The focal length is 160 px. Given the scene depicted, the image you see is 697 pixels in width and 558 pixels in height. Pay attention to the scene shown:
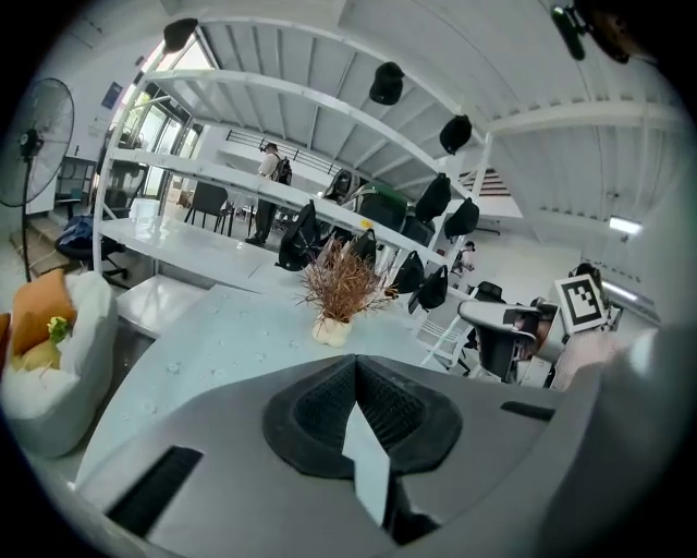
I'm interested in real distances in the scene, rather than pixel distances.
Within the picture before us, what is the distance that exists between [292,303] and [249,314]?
166 mm

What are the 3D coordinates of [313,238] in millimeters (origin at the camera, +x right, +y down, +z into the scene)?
(-139, -146, 593)

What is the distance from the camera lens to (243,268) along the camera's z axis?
26.92 inches

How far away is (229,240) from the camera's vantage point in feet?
3.229

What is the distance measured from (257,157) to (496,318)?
6.434 meters

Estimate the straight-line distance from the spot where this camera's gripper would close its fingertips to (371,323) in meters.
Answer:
0.550

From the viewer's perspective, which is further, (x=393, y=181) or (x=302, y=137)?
(x=393, y=181)

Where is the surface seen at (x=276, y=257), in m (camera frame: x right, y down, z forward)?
(-0.491, -0.130, 1.025)

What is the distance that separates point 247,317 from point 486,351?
19.96 inches

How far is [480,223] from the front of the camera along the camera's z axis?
349.9cm

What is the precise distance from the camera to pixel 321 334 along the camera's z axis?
0.405 metres

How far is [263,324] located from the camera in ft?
1.265

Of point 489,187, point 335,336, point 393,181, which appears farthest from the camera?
point 489,187

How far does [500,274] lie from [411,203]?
11.679 feet

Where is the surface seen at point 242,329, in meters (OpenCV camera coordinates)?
(-0.253, 0.122, 0.335)

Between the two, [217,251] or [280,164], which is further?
[280,164]

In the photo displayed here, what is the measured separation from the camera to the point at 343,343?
429 mm

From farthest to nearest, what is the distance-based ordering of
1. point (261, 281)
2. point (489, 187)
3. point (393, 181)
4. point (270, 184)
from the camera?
1. point (489, 187)
2. point (393, 181)
3. point (261, 281)
4. point (270, 184)

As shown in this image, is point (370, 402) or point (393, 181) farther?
point (393, 181)

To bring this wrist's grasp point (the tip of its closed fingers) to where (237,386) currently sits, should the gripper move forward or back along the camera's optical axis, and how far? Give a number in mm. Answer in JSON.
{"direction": "back", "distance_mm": 48}

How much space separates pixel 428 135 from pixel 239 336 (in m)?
1.545

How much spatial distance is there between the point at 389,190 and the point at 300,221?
20.92 inches

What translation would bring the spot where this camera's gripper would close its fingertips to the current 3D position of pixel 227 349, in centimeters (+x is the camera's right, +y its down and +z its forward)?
(-25.2, 8.9, 15.5)

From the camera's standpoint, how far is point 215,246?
772 mm

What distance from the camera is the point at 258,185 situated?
0.514 metres

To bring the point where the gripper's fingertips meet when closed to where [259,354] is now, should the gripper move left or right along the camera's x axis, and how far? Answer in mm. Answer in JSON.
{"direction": "left", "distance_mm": 195}

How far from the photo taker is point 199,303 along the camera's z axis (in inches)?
13.05
